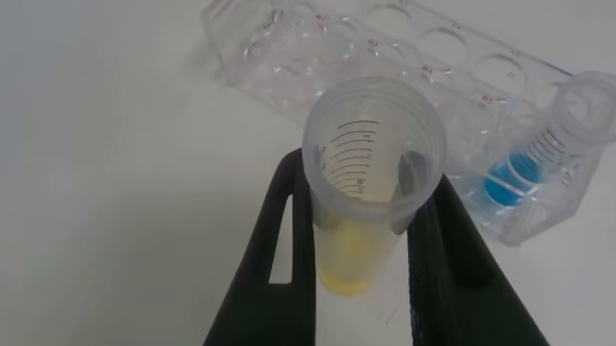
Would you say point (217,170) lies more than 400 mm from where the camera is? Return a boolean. False
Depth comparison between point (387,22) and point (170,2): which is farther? Point (170,2).
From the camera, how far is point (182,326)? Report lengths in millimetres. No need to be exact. 252 mm.
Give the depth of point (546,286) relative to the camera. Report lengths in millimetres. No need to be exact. 238 mm.
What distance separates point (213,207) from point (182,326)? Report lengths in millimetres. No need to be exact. 81 mm.
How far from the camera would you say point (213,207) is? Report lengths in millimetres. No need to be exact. 281 mm.
